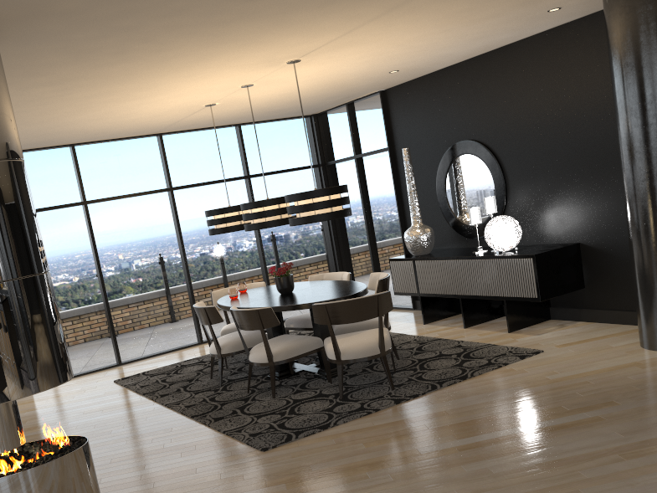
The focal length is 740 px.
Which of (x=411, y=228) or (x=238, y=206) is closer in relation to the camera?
(x=238, y=206)

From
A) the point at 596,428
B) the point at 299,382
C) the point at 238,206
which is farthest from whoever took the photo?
the point at 238,206

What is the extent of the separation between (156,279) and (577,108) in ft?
17.3

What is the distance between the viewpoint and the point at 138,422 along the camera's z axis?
6.18 m

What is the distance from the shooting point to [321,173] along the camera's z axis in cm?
1047

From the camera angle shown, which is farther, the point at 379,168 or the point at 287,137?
the point at 287,137

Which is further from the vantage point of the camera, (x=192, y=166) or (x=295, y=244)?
(x=295, y=244)

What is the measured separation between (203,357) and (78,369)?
5.32ft

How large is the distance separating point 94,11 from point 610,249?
495 cm

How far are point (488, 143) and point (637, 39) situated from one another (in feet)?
7.99

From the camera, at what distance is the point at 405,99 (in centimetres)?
889

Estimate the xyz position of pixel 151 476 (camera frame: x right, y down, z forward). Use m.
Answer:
(-1.17, 1.53, 4.75)

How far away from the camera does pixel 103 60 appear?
16.1 feet

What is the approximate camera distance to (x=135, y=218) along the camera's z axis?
30.1ft

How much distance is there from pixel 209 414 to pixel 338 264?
15.8ft

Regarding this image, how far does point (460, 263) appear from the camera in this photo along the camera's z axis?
25.1ft

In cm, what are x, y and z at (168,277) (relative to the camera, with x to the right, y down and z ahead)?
(-205, 40, 938)

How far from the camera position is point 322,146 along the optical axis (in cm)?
1045

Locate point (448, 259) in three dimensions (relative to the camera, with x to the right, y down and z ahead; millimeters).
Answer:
(1248, 146, 7810)

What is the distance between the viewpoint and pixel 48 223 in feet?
28.4

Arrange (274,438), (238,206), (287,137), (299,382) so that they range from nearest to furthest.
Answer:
(274,438), (299,382), (238,206), (287,137)

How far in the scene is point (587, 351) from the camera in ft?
20.0

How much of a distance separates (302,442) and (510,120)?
13.7 feet
